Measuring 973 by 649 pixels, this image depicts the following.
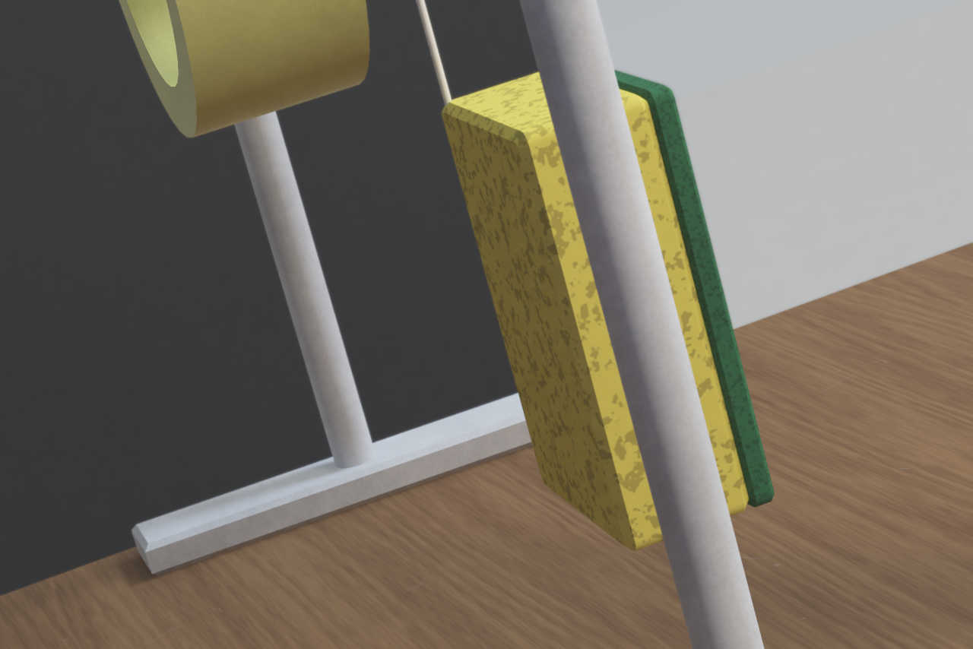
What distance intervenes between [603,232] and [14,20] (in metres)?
1.207

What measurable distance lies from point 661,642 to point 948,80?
3.958 metres

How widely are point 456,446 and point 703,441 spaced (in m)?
0.413

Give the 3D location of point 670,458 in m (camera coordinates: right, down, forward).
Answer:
(0.037, 0.027, 0.576)

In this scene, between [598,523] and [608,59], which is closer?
[608,59]

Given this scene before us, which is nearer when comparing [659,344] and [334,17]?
[659,344]

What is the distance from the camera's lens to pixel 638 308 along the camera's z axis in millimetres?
568

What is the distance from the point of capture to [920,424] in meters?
0.910

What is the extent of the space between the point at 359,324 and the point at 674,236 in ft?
3.916

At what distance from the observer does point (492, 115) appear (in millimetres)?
649

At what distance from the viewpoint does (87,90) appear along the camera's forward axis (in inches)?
68.52

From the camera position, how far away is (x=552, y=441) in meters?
0.681

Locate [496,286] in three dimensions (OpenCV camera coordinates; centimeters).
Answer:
(0.2, -0.9, 68.4)

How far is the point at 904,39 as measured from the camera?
16.642 ft

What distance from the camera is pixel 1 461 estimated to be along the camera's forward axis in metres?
1.761

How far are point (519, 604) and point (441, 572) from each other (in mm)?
52

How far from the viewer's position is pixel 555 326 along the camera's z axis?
2.107 ft

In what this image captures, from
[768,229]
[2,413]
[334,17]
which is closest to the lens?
[334,17]

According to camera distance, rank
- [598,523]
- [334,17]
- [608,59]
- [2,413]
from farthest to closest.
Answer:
[2,413] → [334,17] → [598,523] → [608,59]

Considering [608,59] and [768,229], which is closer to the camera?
[608,59]

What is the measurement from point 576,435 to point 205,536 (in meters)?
0.336

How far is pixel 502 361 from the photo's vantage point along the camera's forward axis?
6.093 feet

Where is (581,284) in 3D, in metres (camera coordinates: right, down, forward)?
(0.021, -0.009, 0.630)
